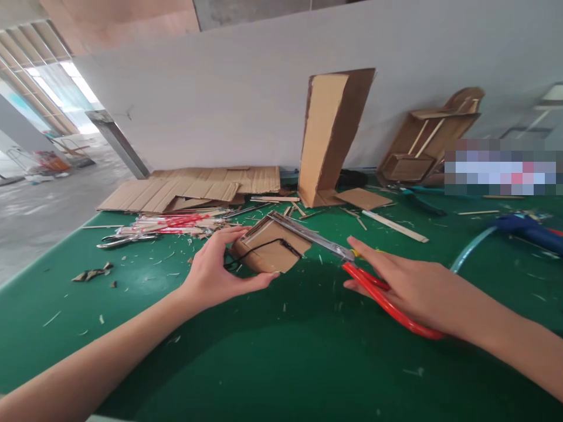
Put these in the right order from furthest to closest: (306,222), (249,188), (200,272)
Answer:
1. (249,188)
2. (306,222)
3. (200,272)

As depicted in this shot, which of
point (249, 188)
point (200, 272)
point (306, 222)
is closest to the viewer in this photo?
point (200, 272)

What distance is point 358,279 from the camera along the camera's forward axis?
22.6cm

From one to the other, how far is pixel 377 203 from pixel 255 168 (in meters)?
0.344

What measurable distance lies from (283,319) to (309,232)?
0.150m

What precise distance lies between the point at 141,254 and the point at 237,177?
34.1cm

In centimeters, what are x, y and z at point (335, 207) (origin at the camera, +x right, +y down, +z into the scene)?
(12.0, -0.9, 45.0)

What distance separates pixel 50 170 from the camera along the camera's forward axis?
2398 millimetres

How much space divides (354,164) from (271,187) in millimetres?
305

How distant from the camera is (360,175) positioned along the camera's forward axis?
534 millimetres

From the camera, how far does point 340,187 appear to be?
530 millimetres

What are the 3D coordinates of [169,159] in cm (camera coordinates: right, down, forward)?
(-39.1, -23.8, 58.6)

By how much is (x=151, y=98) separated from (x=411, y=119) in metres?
0.773

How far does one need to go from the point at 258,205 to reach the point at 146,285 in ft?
1.014

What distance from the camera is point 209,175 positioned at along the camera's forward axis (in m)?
0.526

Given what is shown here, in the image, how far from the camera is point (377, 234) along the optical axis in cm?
37.7

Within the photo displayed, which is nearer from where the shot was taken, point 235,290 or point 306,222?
point 235,290

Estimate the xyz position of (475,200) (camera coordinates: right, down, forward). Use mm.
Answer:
(402, -28, 466)

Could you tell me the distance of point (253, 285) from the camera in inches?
8.40

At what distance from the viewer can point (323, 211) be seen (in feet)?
1.441

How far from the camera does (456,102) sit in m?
0.387

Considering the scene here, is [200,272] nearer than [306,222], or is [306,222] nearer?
[200,272]
